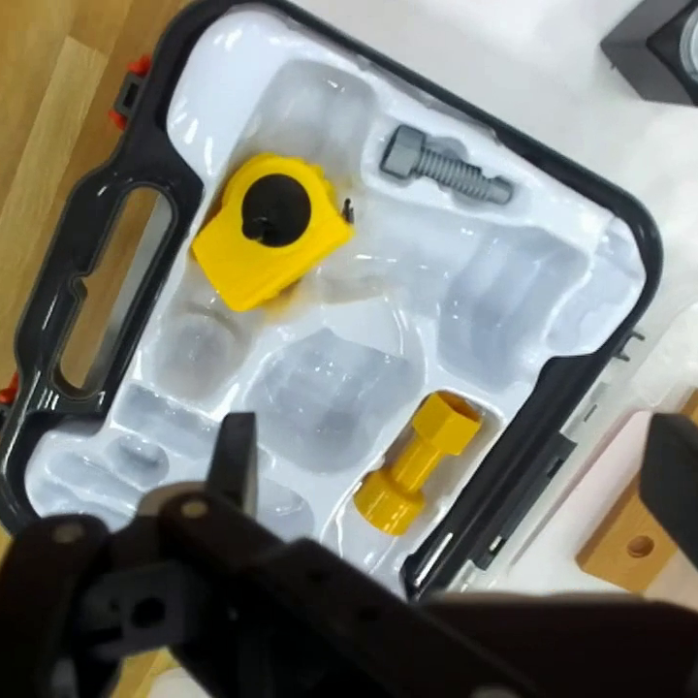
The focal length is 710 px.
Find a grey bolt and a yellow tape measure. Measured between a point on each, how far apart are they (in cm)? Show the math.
Grey bolt: at (442, 167), depth: about 27.2 cm
Yellow tape measure: at (228, 246), depth: about 29.8 cm
Offset across the image: about 8.9 cm
Depth offset = 29.8 - 27.2 = 2.6 cm
Distance = sqrt(offset across the image^2 + depth offset^2) = sqrt(8.9^2 + 2.6^2) = 9.3 cm
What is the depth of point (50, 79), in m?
0.425
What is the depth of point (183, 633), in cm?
11.6
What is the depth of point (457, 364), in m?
0.304
